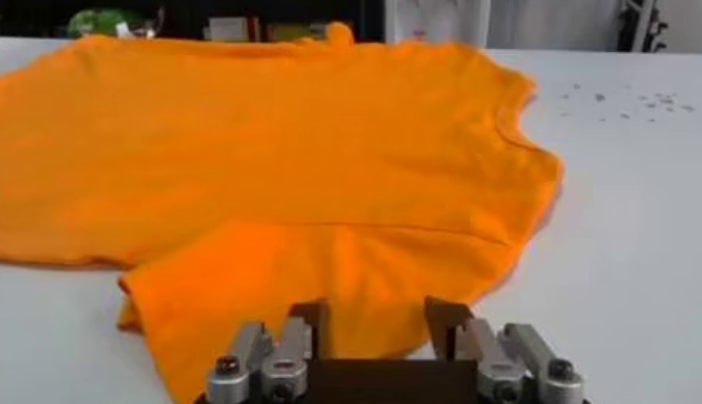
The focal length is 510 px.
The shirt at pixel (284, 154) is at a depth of 38 centimeters.
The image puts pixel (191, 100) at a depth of 48 centimeters.
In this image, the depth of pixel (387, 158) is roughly 37 centimeters.
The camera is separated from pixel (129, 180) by 35 centimeters.
